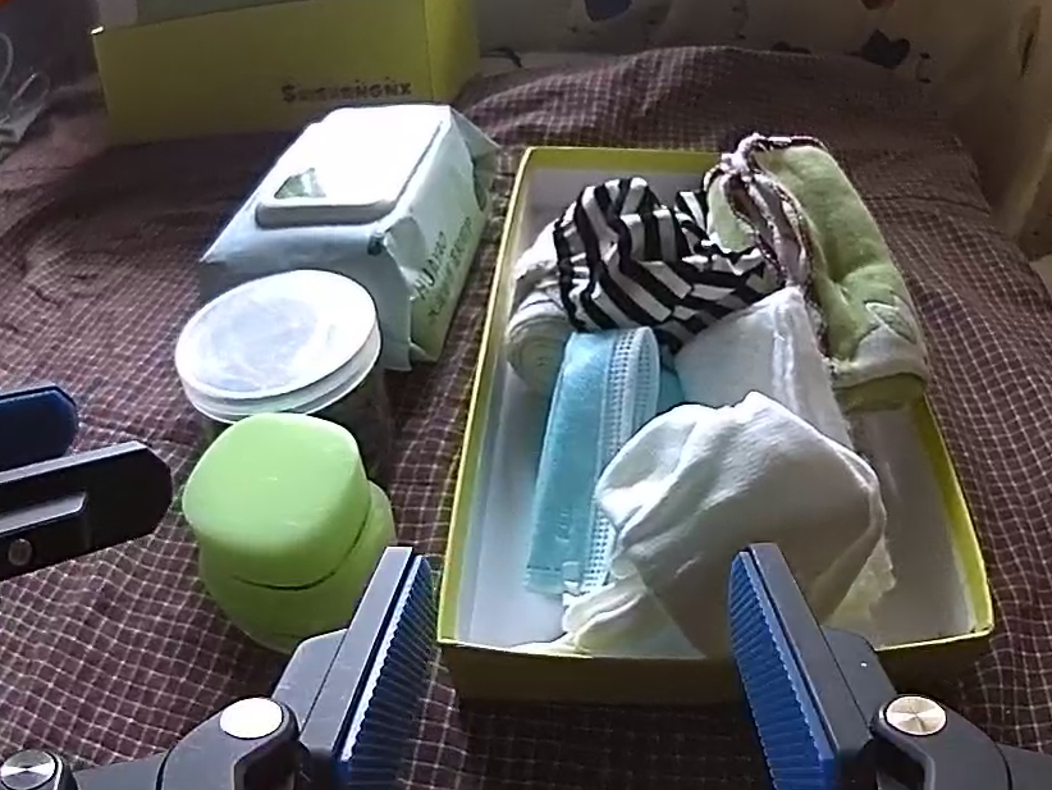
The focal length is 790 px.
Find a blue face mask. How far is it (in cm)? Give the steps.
Position in the image: (595, 437)
Edges: (561, 595), (633, 329)
Size in pixels = √((633 - 561)² + (595 - 329)²) = 276 px
Physical size ≈ 8.3 cm
Distance from the camera = focal length · physical size / size in pixels = 790 · 8.3 / 276 = 23.8 cm
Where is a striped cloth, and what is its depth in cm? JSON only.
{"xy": [639, 257], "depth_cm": 25.5}
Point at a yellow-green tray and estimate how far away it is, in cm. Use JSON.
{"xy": [952, 505], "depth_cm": 22.6}
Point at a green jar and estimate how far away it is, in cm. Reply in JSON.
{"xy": [280, 517], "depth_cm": 19.2}
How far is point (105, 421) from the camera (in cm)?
29.9
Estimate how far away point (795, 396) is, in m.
0.225
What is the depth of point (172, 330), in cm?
35.1
